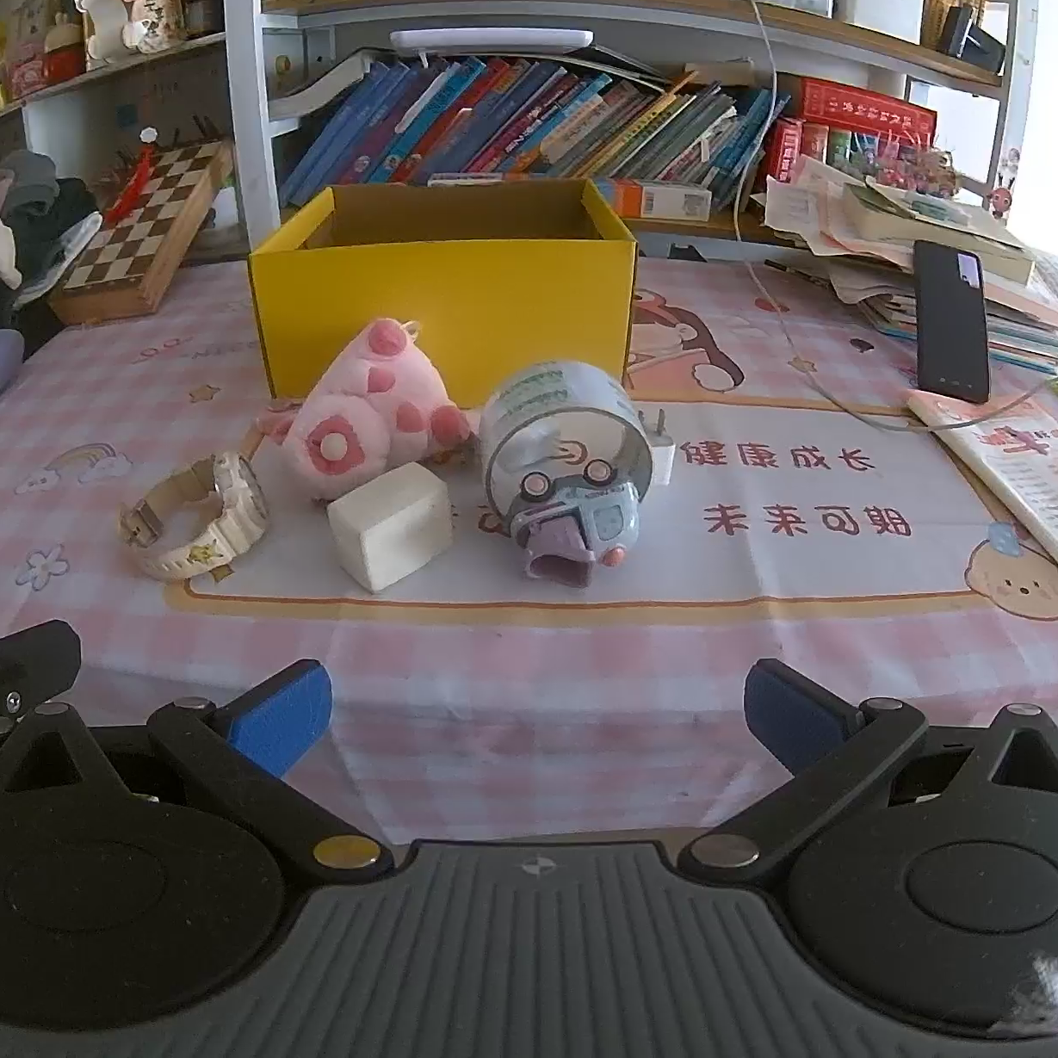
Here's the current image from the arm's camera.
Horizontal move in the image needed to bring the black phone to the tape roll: left.
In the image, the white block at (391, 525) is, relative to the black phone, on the left.
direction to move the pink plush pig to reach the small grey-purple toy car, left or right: right
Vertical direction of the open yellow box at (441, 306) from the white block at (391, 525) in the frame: up
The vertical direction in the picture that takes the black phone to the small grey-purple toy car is down.
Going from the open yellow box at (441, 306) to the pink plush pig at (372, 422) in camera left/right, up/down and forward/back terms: 2.7 cm to the left, 7.6 cm down and 4.6 cm back.
